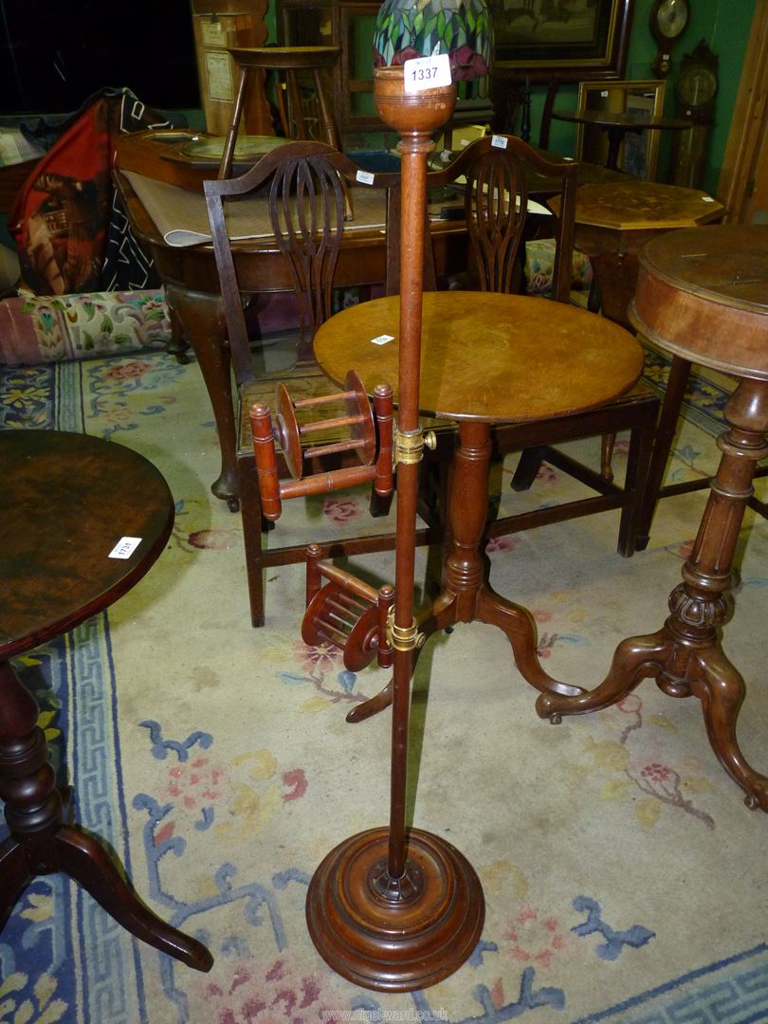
(1) Range to the wooden spindle reel near 296,452?
Solution: From the look of it, the wooden spindle reel near 296,452 is 1.32 m from the camera.
(2) Work out how far the turned wooden pole near 411,436 is from the wooden spindle reel near 296,452.
Solution: The direct distance between the turned wooden pole near 411,436 and the wooden spindle reel near 296,452 works out to 0.14 m.
(3) Estimate how far the point at 675,879 lies from the point at 117,543 in the physical scene.
Solution: Going straight from the point at 117,543 to the point at 675,879 covers 1.06 m.
(4) Which one is more distant from the lens: the point at 67,551 or the point at 675,879?
Solution: Comparing how far the point at 67,551 and the point at 675,879 are from the camera, the farther is the point at 675,879.
(5) How far back from the point at 117,543 is the point at 760,854 along the optical axis?
Solution: Seen from the camera, the point at 760,854 lies further off than the point at 117,543 by about 0.37 m.
(6) I'd like to know the distance between the point at 67,551 and the point at 760,854.
Solution: The vector from the point at 67,551 to the point at 760,854 has a length of 1.24 m.
(7) Give the depth of the turned wooden pole near 411,436 relative to the camera.
Solution: Relative to the camera, the turned wooden pole near 411,436 sits at a depth of 1.33 m.
